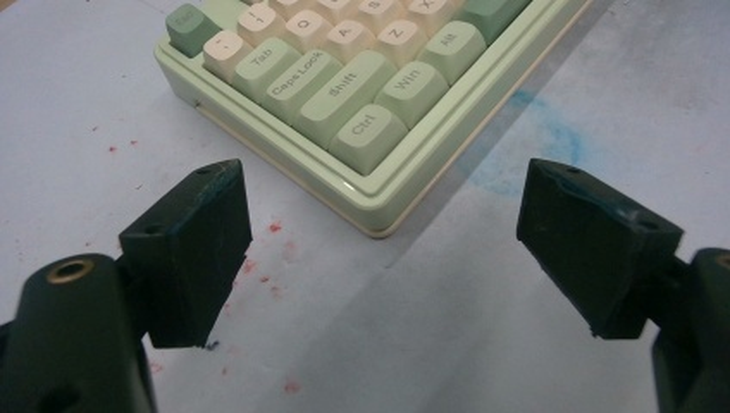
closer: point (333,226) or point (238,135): Point (333,226)
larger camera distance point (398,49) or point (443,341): Point (398,49)
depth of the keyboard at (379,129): 122 mm
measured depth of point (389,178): 121 mm
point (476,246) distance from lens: 126 mm
